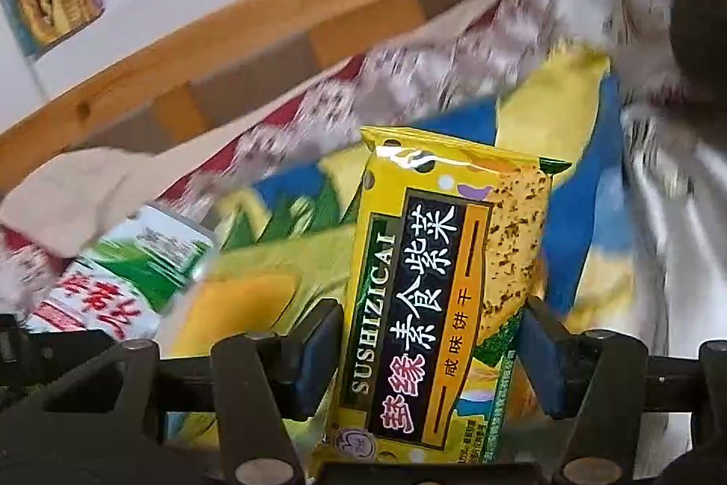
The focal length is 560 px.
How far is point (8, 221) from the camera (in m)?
0.461
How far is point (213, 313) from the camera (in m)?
0.403
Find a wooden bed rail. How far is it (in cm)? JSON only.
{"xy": [358, 0], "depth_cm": 54.6}
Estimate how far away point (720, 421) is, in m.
0.062
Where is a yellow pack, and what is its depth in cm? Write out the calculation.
Position in the image: (450, 220)
Opposite edges: (346, 291), (517, 313)
Apparent size = sqrt((517 - 346)^2 + (313 - 291)^2) = 172 px
Physical size ≈ 4.3 cm
Distance = focal length * physical size / apparent size = 560 * 4.3 / 172 = 14.0 cm
